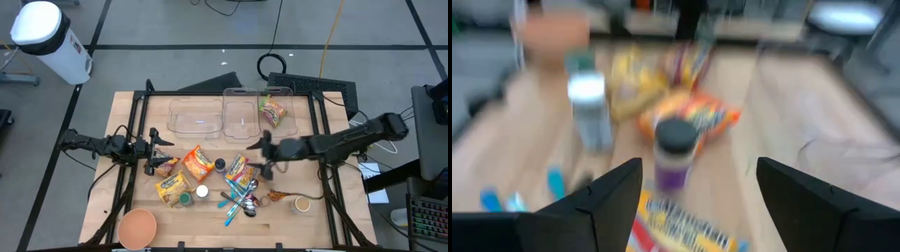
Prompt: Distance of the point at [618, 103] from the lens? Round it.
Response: Roughly 14 in.

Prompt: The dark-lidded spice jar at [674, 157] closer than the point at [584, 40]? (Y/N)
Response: Y

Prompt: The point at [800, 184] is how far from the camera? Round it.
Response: It's about 3 in away.

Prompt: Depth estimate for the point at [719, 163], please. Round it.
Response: The point at [719, 163] sits about 13 in away.

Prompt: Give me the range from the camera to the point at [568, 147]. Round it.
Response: About 13 in from the camera.

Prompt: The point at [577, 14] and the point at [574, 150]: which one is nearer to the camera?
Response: The point at [574, 150] is in front.

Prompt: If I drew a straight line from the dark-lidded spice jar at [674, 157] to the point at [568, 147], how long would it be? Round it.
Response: Close to 7 in.

